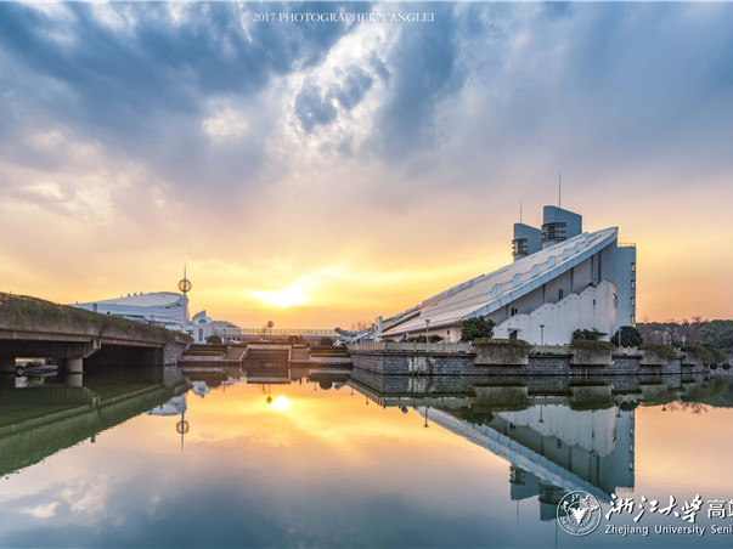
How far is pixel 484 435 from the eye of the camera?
12701mm

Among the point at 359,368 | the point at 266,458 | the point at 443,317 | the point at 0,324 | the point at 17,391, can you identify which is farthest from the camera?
the point at 443,317

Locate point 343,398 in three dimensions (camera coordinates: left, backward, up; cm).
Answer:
(91, -2064, -486)

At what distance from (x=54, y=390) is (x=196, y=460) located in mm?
16639

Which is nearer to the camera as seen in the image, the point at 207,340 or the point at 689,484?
the point at 689,484

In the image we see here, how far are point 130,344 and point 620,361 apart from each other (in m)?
30.9

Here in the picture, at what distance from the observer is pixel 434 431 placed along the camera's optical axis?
42.9ft

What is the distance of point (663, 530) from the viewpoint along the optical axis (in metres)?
6.74

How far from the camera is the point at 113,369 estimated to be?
37224mm

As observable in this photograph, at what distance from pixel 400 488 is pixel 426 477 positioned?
82cm

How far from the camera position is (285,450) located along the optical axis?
34.6 feet

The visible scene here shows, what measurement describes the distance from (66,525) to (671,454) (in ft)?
36.0

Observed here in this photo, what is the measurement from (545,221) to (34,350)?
53.7 meters

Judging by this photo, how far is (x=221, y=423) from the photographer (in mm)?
13684

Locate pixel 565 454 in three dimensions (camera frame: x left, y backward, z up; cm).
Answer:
(-409, -1106, -372)

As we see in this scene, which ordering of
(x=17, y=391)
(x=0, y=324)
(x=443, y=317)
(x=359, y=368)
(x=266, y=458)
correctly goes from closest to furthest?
(x=266, y=458)
(x=0, y=324)
(x=17, y=391)
(x=359, y=368)
(x=443, y=317)

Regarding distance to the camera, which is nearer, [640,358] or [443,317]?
[640,358]

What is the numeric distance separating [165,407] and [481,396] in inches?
486

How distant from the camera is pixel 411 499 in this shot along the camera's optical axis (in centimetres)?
751

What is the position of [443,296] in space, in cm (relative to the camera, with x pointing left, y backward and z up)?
(-939, -6573, -280)

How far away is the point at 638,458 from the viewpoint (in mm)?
10709

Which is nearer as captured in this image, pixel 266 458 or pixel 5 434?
pixel 266 458

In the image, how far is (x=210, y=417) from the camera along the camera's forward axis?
14742 millimetres
